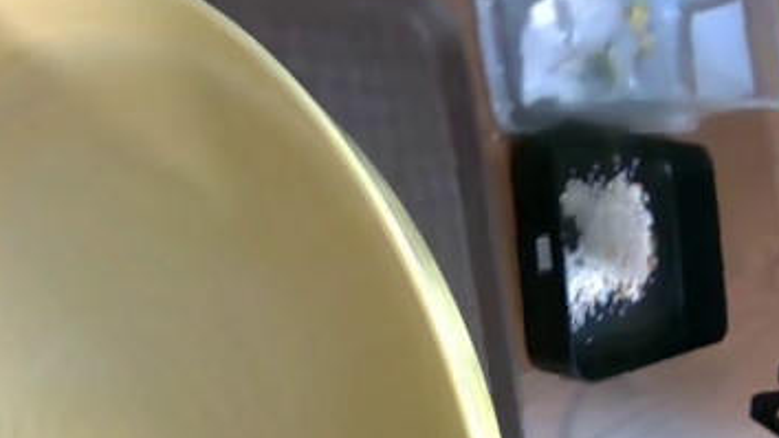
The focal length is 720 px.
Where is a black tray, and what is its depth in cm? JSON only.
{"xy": [672, 322], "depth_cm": 68.3}
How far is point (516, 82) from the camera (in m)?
0.506
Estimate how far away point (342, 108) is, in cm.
39.4
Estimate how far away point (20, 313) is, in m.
0.150
